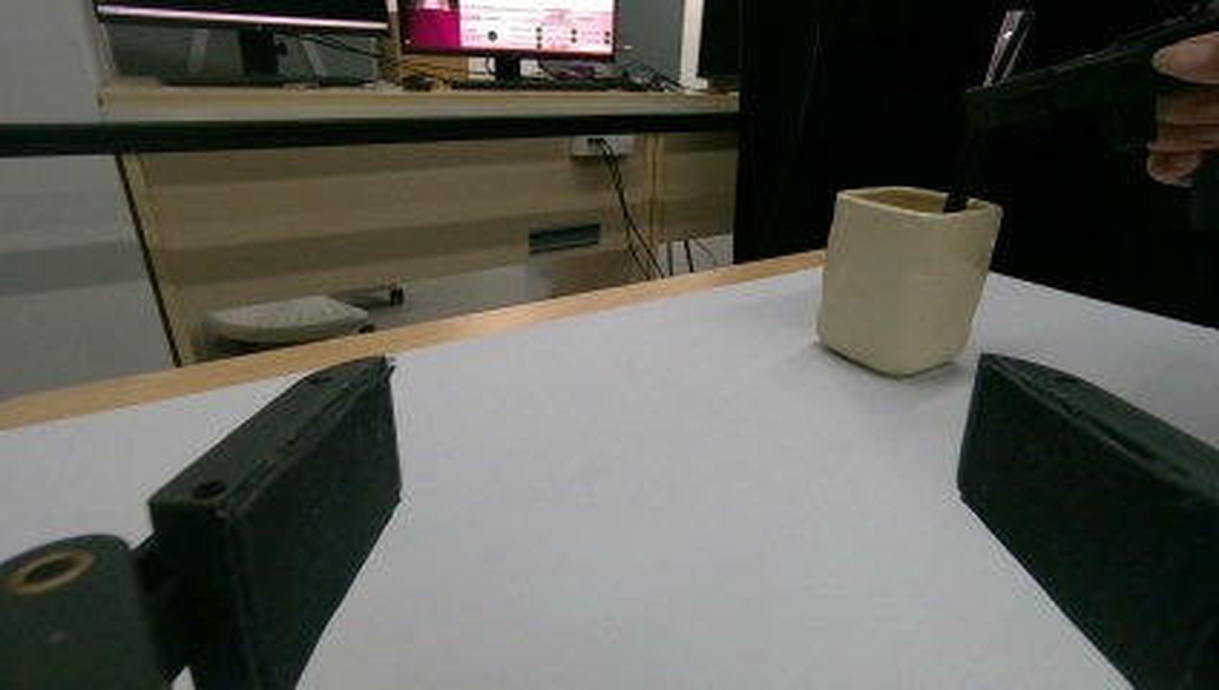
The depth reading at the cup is 37.0 centimetres.
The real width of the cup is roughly 9.5 centimetres.
